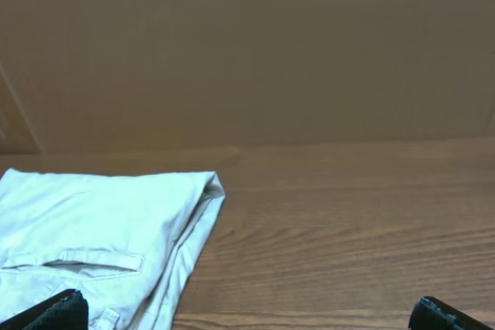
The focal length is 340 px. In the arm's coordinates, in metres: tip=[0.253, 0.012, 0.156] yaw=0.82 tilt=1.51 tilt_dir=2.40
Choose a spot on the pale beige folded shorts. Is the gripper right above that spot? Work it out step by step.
Pale beige folded shorts: at (72, 230)
Going straight down, the gripper lands: below the image
Gap right in the image ≈ -0.191 m
Gap up in the image ≈ 0.215 m
Image right, in the arm's axes = (cos(yaw), sin(yaw)) = (cos(0.82), sin(0.82)) = (0.682, 0.731)
Image up, in the arm's axes = (-sin(yaw), cos(yaw)) = (-0.731, 0.682)
Move = gap right × image right + gap up × image up = -0.191 × (0.682, 0.731) + 0.215 × (-0.731, 0.682) = (-0.287, 0.007) m
Target = tip + move = (0.253, 0.012) + (-0.287, 0.007) = (-0.034, 0.019) m
Length of the move = √((-0.287)² + 0.007²) = 0.287 m
Lined up (within 0.02 m)? 0.287 ≥ 0.02, so no
